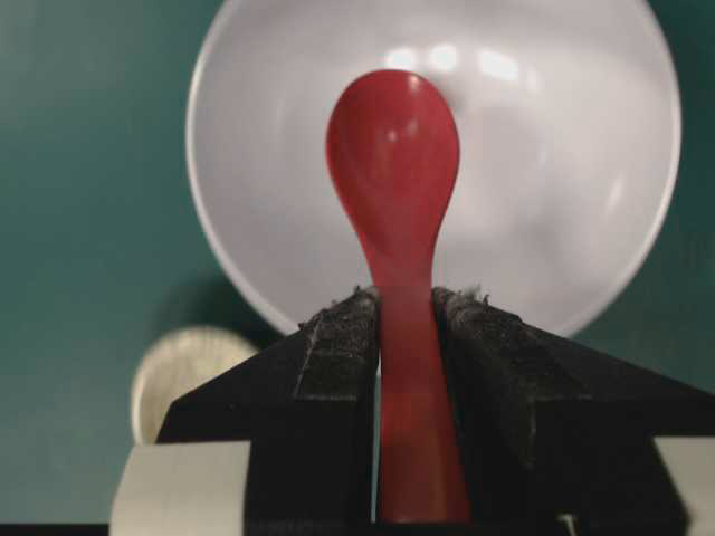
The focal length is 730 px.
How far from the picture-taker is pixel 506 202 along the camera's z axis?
284 millimetres

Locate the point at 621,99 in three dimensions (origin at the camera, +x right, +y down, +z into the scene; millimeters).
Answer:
(90, -60, 245)

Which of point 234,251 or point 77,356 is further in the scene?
point 77,356

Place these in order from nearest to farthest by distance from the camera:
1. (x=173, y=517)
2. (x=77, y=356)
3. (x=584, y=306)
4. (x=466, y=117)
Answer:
(x=173, y=517), (x=584, y=306), (x=466, y=117), (x=77, y=356)

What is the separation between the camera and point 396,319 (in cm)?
15.3

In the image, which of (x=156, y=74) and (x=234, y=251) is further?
(x=156, y=74)

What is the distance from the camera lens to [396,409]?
13.4 centimetres

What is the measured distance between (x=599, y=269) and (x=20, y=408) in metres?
0.265

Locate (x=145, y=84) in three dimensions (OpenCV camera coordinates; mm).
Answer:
(-88, -82, 306)

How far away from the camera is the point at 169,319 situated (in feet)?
1.067

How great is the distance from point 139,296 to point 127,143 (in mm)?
67

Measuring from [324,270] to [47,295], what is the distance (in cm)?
13.9

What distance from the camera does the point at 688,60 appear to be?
0.938 feet

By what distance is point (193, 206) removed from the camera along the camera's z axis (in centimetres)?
31.4

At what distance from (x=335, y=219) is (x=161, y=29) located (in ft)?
0.360

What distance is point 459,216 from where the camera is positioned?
291 millimetres

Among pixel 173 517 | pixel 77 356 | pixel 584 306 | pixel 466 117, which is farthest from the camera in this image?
pixel 77 356

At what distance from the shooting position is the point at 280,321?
24.9 cm

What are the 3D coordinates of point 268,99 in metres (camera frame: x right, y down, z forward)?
(-0.031, -0.065, 0.265)

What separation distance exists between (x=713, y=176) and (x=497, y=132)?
0.091 metres

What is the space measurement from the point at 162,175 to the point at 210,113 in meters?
0.077

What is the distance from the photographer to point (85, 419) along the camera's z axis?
13.32 inches
